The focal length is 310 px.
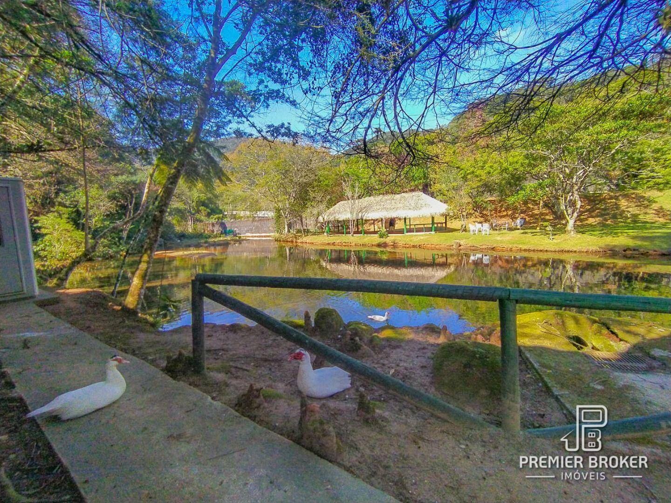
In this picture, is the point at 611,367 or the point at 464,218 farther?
the point at 464,218

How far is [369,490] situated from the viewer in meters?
1.35

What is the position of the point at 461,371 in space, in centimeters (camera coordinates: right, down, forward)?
(112, 107, 280)

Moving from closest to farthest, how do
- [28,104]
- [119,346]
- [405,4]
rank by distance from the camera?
[405,4], [119,346], [28,104]

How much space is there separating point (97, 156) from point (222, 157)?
351 centimetres

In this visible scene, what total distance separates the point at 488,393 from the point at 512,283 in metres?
10.4

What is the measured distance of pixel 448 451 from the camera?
1.73 m

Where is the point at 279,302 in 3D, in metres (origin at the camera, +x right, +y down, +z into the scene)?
(-1.89, 1.70, 10.60)

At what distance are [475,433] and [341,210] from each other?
33016 millimetres

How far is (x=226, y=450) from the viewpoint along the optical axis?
1.57 meters

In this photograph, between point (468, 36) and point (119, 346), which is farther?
point (119, 346)

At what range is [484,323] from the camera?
299 inches

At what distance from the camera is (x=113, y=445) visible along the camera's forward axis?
163cm

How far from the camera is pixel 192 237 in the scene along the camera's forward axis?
32.4 metres

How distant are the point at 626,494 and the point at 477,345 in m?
1.57

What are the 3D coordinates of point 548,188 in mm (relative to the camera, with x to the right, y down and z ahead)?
(14055, -4172, 20781)

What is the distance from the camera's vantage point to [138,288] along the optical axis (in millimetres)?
6766

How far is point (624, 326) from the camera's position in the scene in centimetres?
470

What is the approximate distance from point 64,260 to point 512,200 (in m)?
24.9

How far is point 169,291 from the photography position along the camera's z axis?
12086 millimetres

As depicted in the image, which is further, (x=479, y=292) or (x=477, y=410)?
(x=477, y=410)

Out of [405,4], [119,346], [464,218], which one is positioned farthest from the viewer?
[464,218]

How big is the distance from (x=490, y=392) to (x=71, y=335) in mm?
4477
